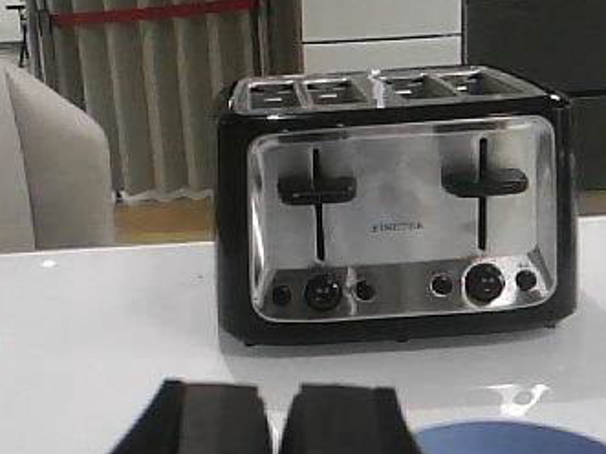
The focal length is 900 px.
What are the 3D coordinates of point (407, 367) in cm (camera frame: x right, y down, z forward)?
(7.2, 9.7, 62.3)

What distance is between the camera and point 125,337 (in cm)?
69.7

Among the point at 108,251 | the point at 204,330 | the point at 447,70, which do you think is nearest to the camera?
the point at 204,330

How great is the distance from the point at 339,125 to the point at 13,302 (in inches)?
14.10

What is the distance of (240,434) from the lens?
102 mm

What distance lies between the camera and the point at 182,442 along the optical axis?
99mm

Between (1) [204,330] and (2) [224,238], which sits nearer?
(2) [224,238]

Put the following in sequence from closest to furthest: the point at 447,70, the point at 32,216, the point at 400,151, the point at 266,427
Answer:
1. the point at 266,427
2. the point at 400,151
3. the point at 447,70
4. the point at 32,216

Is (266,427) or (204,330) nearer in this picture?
(266,427)

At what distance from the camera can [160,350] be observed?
0.670 m

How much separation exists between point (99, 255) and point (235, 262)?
0.318 m

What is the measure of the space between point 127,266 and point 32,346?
18.9 cm

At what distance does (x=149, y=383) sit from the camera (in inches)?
24.25

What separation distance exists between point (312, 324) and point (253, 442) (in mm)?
535

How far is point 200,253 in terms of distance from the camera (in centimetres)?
89.2

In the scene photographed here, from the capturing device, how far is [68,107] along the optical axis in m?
1.634

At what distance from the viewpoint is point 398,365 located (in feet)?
2.057

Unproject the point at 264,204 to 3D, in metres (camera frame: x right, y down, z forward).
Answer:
(-0.026, -0.016, 0.615)

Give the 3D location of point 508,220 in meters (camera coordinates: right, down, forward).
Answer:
(0.143, -0.004, 0.631)

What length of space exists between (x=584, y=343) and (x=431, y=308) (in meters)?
0.113

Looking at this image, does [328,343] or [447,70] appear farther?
[447,70]

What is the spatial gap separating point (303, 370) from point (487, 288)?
5.62 inches

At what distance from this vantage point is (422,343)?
2.161 ft
